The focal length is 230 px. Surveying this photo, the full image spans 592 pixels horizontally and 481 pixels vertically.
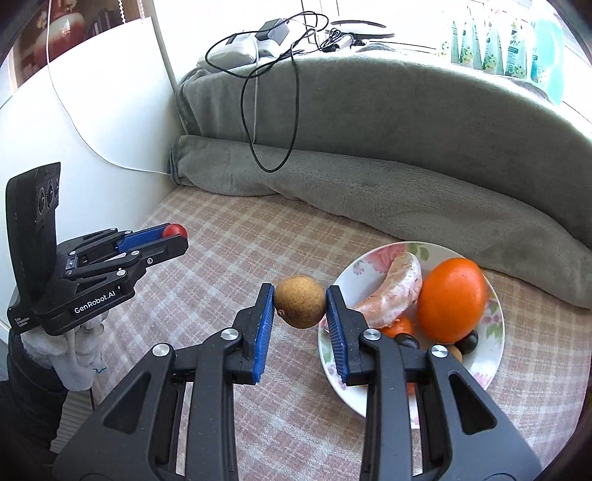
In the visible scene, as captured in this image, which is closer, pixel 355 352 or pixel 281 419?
pixel 355 352

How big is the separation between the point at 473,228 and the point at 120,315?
1.554 feet

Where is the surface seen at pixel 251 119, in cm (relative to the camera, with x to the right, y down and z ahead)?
(-7.1, -17.8, 31.9)

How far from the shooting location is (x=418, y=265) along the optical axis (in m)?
0.18

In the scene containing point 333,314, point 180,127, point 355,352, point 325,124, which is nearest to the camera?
point 355,352

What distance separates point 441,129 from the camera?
0.623 ft

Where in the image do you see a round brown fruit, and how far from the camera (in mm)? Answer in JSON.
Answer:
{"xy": [299, 300], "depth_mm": 105}

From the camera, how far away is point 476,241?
20.1cm

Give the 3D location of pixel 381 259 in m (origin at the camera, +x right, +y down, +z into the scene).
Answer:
(0.084, 0.025, 0.216)

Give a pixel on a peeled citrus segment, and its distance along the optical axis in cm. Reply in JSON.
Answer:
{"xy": [396, 292], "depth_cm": 15.8}

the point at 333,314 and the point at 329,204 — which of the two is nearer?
the point at 333,314

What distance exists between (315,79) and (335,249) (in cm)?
20.9

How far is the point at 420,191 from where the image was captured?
0.23m

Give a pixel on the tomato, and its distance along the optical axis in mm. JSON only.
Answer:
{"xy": [175, 229], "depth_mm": 179}

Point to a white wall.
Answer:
(92, 110)

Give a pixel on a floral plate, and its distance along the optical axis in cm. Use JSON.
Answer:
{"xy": [355, 269], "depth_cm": 21.0}

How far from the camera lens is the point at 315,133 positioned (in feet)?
0.93

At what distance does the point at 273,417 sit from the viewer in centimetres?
15.1

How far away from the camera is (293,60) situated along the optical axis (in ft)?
0.74

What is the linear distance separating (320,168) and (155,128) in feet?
1.17

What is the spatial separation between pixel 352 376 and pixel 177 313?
244 mm

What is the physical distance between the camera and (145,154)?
14.44 inches
